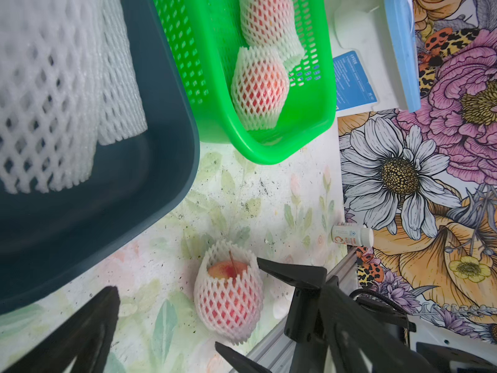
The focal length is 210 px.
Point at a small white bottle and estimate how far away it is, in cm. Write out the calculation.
Location: (351, 235)
Edges: (352, 245), (353, 223)
Apparent span = √((353 - 352)² + (245 - 223)²) = 22 px
True span ≈ 5.1 cm
Depth = focal length · true span / apparent span = 210 · 5.1 / 22 = 48.7 cm
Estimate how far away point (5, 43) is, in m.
0.075
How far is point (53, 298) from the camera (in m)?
0.147
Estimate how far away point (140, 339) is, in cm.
18.6
